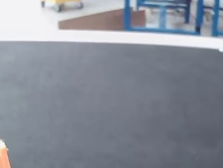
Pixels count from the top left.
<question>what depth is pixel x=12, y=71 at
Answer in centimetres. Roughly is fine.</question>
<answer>78 centimetres.</answer>
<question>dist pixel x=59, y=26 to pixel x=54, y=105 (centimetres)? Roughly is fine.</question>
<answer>250 centimetres.</answer>
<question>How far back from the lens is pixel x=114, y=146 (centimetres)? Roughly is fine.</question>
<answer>50 centimetres.</answer>
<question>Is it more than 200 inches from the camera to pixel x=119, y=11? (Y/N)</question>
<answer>N.</answer>
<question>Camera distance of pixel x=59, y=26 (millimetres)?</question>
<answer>3023 millimetres.</answer>
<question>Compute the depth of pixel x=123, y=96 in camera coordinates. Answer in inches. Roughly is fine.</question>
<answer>26 inches.</answer>
